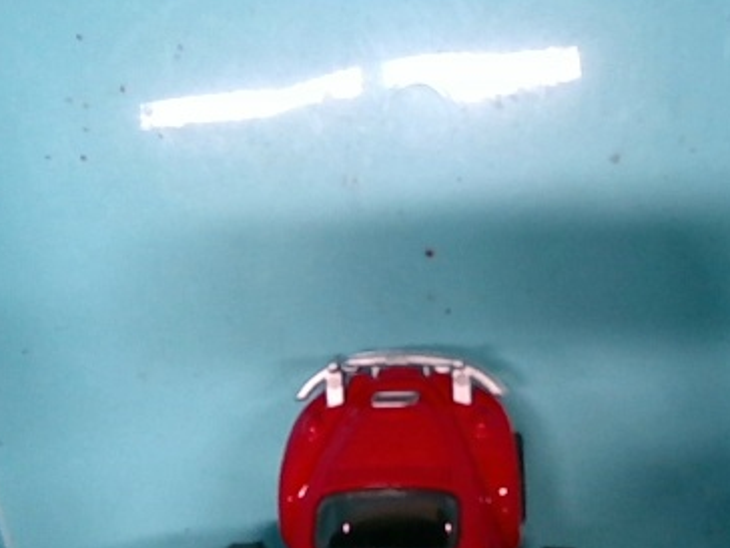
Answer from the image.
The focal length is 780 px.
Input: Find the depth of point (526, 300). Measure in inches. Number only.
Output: 6
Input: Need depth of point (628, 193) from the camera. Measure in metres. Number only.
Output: 0.15
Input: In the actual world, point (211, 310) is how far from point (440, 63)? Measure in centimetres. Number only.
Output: 7
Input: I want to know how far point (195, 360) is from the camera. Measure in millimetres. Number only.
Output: 167
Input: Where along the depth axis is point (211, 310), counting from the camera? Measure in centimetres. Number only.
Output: 17
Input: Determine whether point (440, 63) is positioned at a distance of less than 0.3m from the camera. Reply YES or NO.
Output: YES
